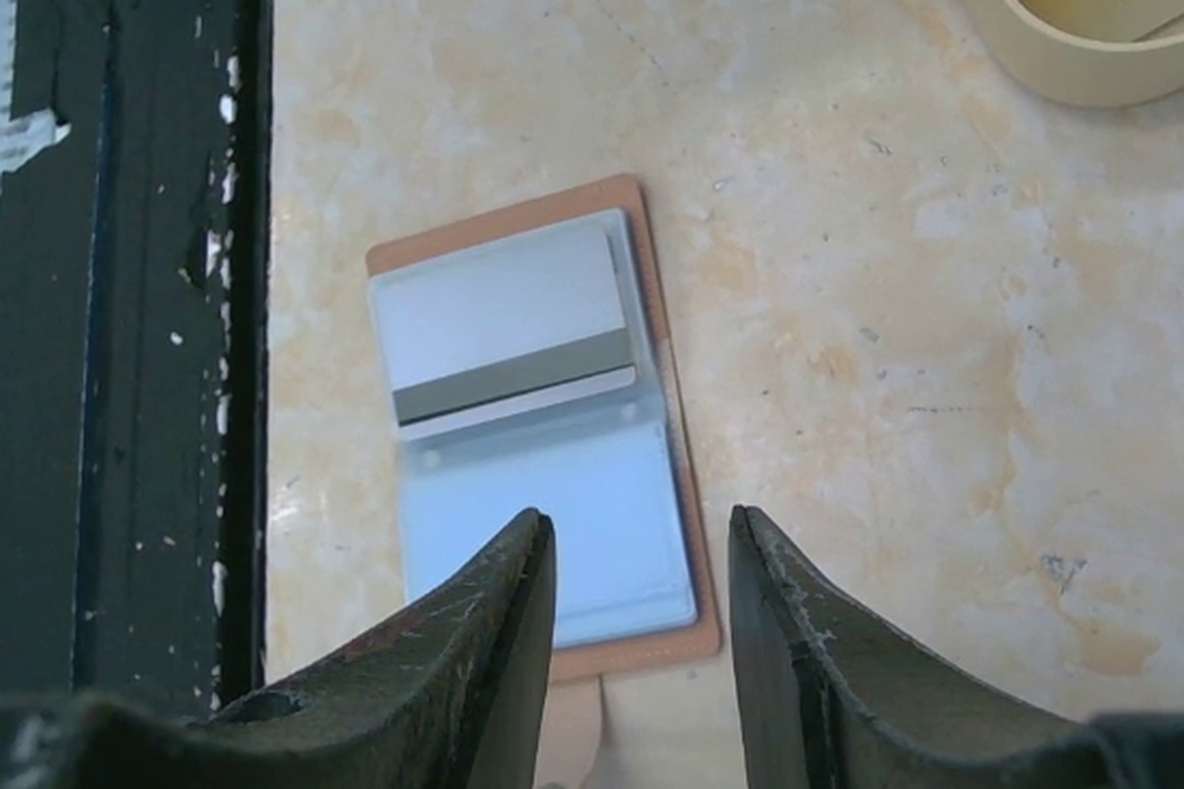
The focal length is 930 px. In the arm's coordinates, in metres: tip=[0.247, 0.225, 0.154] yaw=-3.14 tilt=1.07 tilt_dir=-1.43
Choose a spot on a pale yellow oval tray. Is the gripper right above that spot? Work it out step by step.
Pale yellow oval tray: pixel (1090, 73)
Spot straight below the gripper: (764, 550)
Offset right in the picture ≈ 0.097 m
Offset up in the picture ≈ 0.130 m
Picture right, in the arm's axes = (cos(yaw), sin(yaw)) = (cos(-3.14), sin(-3.14)) = (-1.000, -0.002)
Picture up, in the arm's axes = (-sin(yaw), cos(yaw)) = (0.002, -1.000)
Move = offset right * picture right + offset up * picture up = 0.097 * (-1.000, -0.002) + 0.130 * (0.002, -1.000) = (-0.097, -0.130) m
New position = tip + move = (0.247, 0.225) + (-0.097, -0.130) = (0.150, 0.095) m
Distance to move = sqrt((-0.097)^2 + (-0.130)^2) = 0.162 m
Lined up (within 0.02 m)? 0.162 >= 0.02, so no
